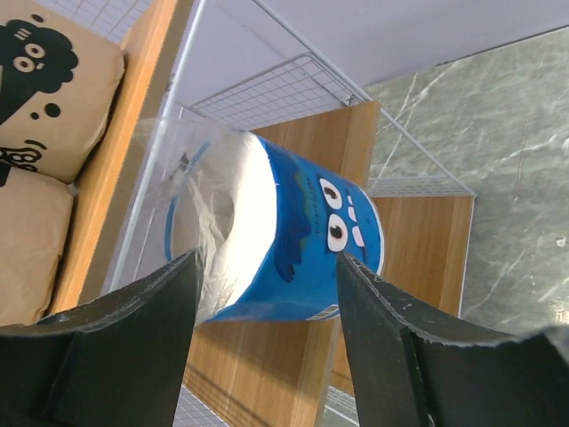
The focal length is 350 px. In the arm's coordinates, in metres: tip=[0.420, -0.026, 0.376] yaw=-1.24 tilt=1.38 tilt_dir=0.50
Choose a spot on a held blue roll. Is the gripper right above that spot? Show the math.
Held blue roll: pixel (284, 222)
Where the gripper would land: (494, 333)
Gap right in the image ≈ -0.002 m
Gap up in the image ≈ 0.021 m
Image right, in the arm's axes = (cos(yaw), sin(yaw)) = (cos(-1.24), sin(-1.24)) = (0.325, -0.946)
Image up, in the arm's axes = (-sin(yaw), cos(yaw)) = (0.946, 0.325)
Move = gap right × image right + gap up × image up = -0.002 × (0.325, -0.946) + 0.021 × (0.946, 0.325) = (0.019, 0.009) m
Goal = tip + move = (0.420, -0.026) + (0.019, 0.009) = (0.439, -0.017) m
Distance to move = √(0.019² + 0.009²) = 0.021 m
Lined up (within 0.02 m)? 0.021 ≥ 0.02, so no
